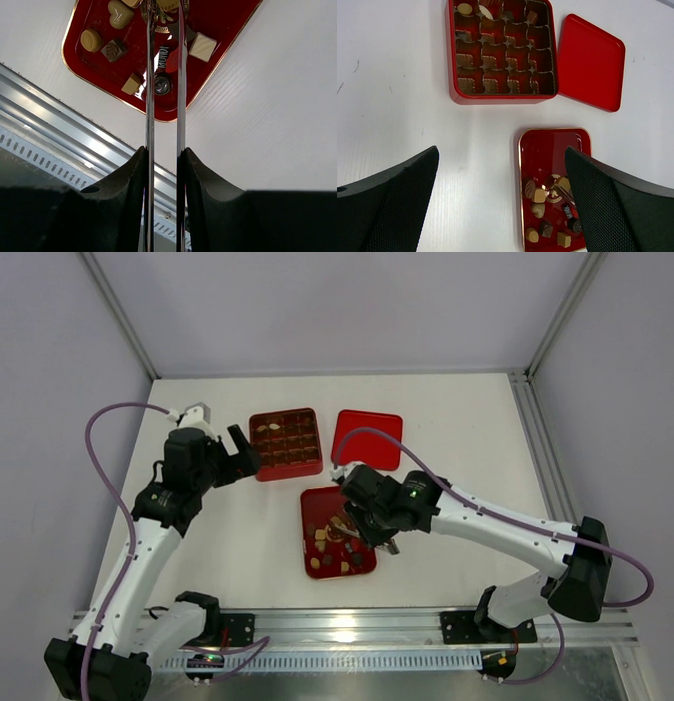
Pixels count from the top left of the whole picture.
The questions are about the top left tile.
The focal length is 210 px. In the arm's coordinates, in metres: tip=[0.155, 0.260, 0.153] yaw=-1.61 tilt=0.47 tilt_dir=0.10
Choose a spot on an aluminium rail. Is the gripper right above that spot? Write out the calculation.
Aluminium rail: pixel (63, 115)
Spot straight below the gripper: (174, 98)
Gap right in the image ≈ -0.161 m
Gap up in the image ≈ -0.031 m
Image right, in the arm's axes = (cos(yaw), sin(yaw)) = (cos(-1.61), sin(-1.61)) = (-0.039, -0.999)
Image up, in the arm's axes = (-sin(yaw), cos(yaw)) = (0.999, -0.039)
Move = gap right × image right + gap up × image up = -0.161 × (-0.039, -0.999) + (-0.031) × (0.999, -0.039) = (-0.025, 0.162) m
Goal = tip + move = (0.155, 0.260) + (-0.025, 0.162) = (0.130, 0.422) m
Length of the move = √((-0.025)² + 0.162²) = 0.164 m
Lined up (within 0.02 m)? 0.164 ≥ 0.02, so no
